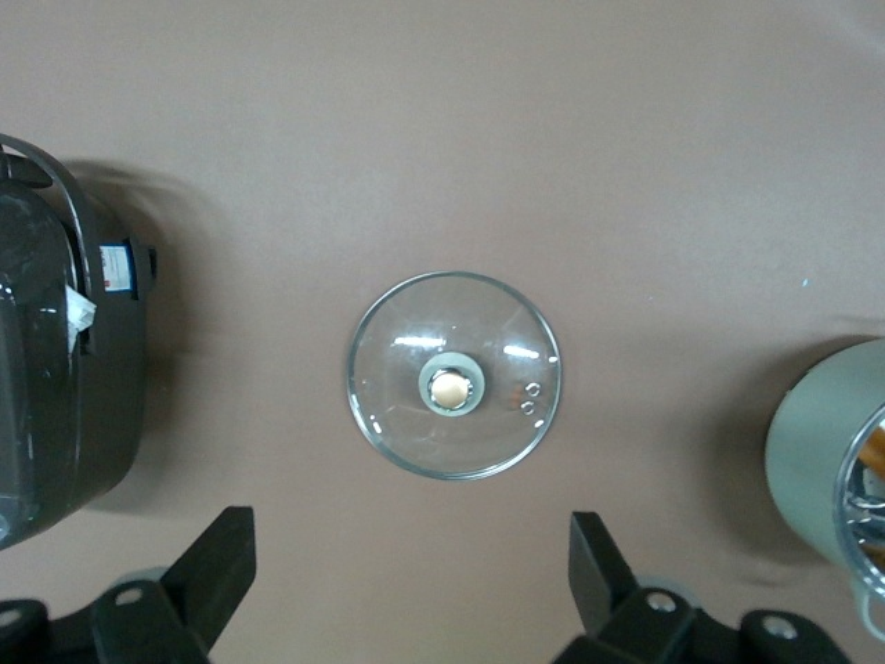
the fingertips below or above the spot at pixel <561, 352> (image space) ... Below.
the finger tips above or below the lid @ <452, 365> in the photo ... Below.
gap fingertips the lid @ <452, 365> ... 397 millimeters.
